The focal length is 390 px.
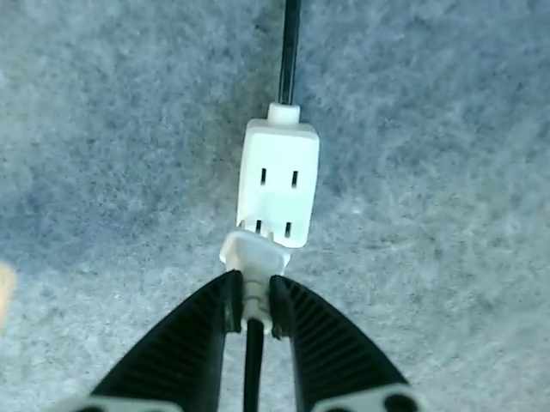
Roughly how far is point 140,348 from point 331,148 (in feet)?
0.429

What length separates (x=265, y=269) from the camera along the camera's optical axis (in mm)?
135

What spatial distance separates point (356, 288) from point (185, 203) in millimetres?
114

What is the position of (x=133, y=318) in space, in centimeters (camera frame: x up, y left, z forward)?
(-6.2, 7.4, 20.9)

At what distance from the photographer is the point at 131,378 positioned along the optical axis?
8.1 cm

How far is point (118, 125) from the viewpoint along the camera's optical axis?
0.541 ft

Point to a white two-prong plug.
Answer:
(254, 253)

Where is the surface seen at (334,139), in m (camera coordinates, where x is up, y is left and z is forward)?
(0.030, -0.030, 0.187)

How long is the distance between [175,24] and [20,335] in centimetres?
17.2

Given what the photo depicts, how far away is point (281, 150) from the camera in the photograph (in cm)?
15.1

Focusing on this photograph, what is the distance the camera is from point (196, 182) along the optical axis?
182 millimetres

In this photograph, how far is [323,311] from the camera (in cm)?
10.5

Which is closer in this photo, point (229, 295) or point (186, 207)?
point (229, 295)

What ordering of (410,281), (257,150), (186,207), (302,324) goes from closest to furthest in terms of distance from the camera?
(302,324) < (257,150) < (186,207) < (410,281)

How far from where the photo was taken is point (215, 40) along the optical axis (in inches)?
6.15

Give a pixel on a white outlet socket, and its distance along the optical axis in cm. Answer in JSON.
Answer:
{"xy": [279, 176], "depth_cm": 15.4}

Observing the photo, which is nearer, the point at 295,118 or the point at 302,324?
the point at 302,324

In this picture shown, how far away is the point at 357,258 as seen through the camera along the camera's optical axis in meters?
0.223

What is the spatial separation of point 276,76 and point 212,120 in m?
0.033
